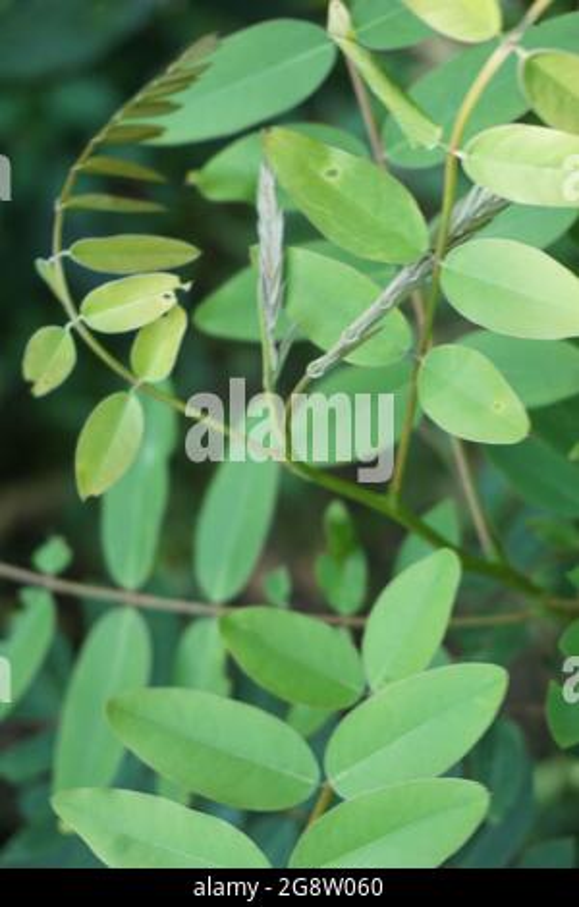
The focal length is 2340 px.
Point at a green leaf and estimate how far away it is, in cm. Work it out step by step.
Pixel: (153, 832)
Edge pixels: (55, 809), (267, 861)
Apparent span = √((267 − 55)² + (861 − 809)²) = 218 px
Physical span ≈ 4.4 cm
Distance = focal length × physical span ÷ apparent span = 2340 × 4.4 ÷ 218 = 47.2 cm
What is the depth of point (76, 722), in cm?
61.8
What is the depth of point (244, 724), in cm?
50.1
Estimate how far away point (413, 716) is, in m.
0.475
